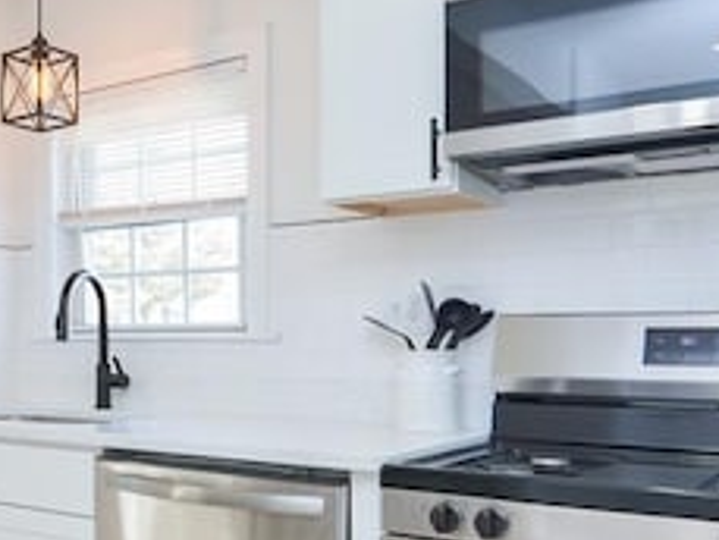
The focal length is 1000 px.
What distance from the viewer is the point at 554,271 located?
2614mm

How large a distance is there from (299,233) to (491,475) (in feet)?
4.05

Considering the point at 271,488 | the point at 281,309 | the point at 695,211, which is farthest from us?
the point at 281,309

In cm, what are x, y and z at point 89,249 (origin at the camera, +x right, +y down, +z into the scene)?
(-95, -8, 341)

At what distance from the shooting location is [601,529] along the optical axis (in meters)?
1.79

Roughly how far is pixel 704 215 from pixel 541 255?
361 mm

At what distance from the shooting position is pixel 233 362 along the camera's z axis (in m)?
3.03

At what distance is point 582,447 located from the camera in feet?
7.80

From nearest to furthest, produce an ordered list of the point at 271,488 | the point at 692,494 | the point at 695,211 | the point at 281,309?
the point at 692,494, the point at 271,488, the point at 695,211, the point at 281,309

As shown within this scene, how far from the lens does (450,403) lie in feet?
8.49

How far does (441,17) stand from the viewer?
2.39m

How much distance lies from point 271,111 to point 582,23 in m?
1.07

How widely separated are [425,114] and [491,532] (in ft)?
3.24

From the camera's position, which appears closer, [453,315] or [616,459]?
[616,459]

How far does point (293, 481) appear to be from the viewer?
208 cm

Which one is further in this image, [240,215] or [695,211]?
[240,215]

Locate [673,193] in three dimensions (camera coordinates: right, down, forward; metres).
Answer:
(0.68, -0.17, 2.51)

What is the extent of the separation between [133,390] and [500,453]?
4.54ft

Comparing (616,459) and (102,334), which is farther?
(102,334)

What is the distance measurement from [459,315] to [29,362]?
63.5 inches

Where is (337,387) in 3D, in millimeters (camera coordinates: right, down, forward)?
(-72, 335, 2868)

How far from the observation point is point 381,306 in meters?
2.82

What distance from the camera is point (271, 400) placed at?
116 inches
